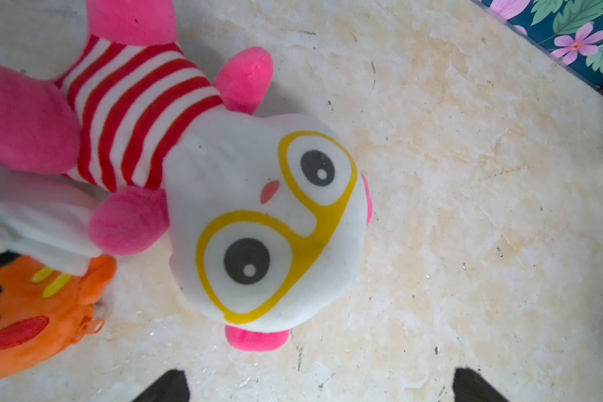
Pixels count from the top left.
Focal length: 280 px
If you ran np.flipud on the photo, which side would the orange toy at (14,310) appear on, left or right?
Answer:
left
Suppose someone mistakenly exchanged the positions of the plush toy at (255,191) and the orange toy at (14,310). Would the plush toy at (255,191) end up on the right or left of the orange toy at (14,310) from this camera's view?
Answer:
left
